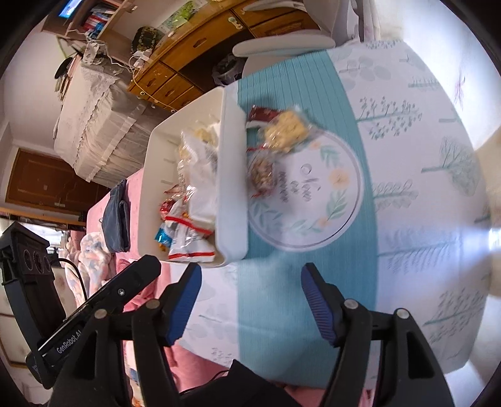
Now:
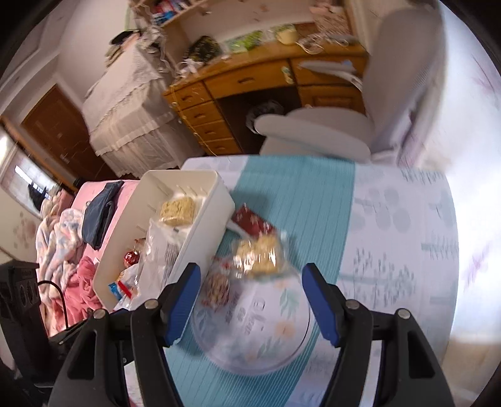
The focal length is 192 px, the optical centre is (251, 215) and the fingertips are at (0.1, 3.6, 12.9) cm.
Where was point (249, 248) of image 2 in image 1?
[275, 127]
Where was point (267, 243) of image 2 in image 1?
[287, 116]
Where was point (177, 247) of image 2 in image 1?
[213, 149]
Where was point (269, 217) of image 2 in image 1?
[278, 106]
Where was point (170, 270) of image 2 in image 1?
[215, 166]
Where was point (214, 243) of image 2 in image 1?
[242, 143]
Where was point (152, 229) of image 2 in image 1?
[187, 141]
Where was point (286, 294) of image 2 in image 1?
[322, 150]
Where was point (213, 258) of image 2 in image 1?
[246, 152]
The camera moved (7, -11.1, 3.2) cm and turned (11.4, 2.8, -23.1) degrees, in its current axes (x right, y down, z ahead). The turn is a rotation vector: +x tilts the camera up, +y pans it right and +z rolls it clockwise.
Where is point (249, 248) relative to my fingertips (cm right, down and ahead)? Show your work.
Match in image 1: (275, 127)
Lens distortion: too large to triangulate
Estimated depth ≈ 28.5 cm
Right of the camera = (x - centre x) × depth / focal length = (249 - 251) × 28.5 / 192 = -0.3 cm
Down from the camera = (y - centre y) × depth / focal length = (248 - 215) × 28.5 / 192 = 4.9 cm
From the fingertips = (right, down, depth) - fingertips = (-0.3, 4.9, 28.5) - (0.1, 3.6, 12.9) = (-0.4, 1.3, 15.6) cm
Between the fingers? no
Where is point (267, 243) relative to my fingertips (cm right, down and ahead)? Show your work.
Match in image 1: (287, 116)
Lens distortion: too large to triangulate
Estimated depth ≈ 27.5 cm
Right of the camera = (x - centre x) × depth / focal length = (267 - 251) × 27.5 / 192 = 2.3 cm
Down from the camera = (y - centre y) × depth / focal length = (243 - 215) × 27.5 / 192 = 4.0 cm
From the fingertips = (right, down, depth) - fingertips = (2.3, 4.0, 27.5) - (0.1, 3.6, 12.9) = (2.2, 0.4, 14.6) cm
Between the fingers? no
